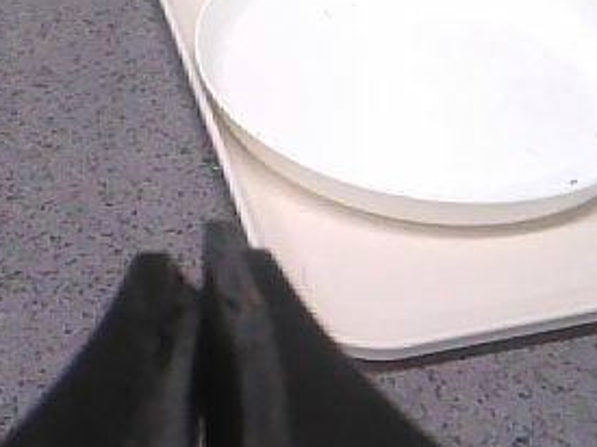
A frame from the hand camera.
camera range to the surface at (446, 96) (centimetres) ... 42
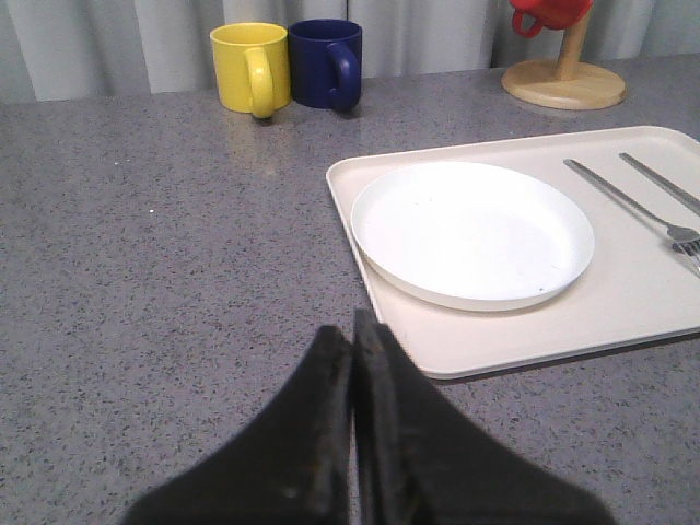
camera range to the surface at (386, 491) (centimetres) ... 8
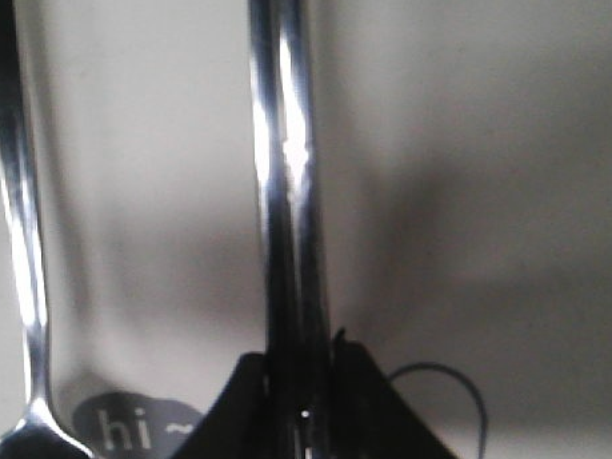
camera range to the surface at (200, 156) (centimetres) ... 13
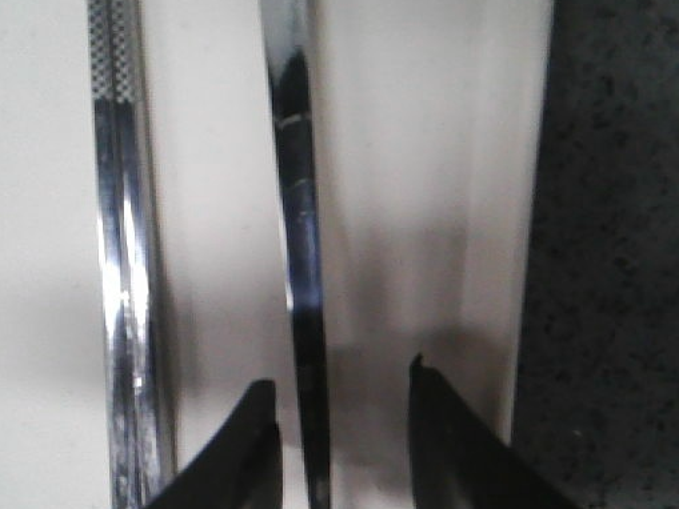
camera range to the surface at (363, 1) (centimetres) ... 12
